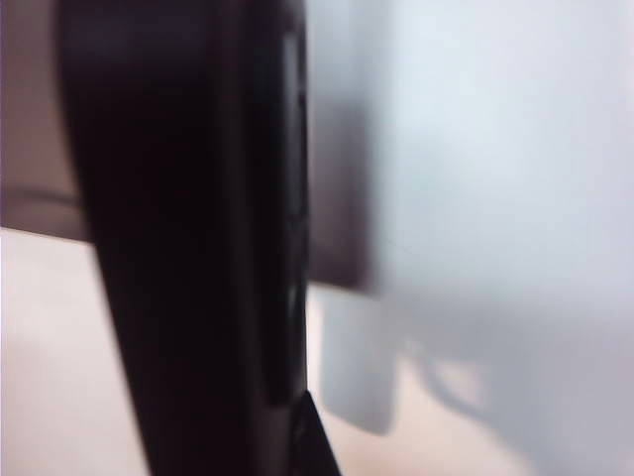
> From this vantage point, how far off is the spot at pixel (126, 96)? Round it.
roughly 7 centimetres
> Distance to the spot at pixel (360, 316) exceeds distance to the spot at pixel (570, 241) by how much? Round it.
roughly 3 centimetres
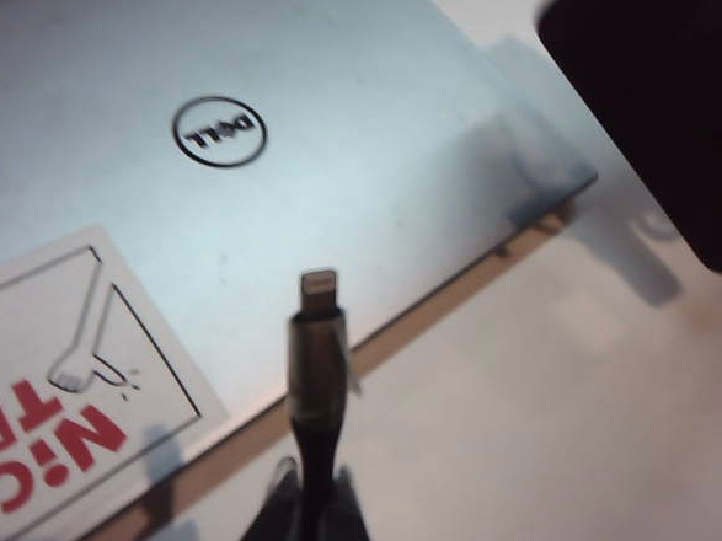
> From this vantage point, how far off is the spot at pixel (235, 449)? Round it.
roughly 20 centimetres
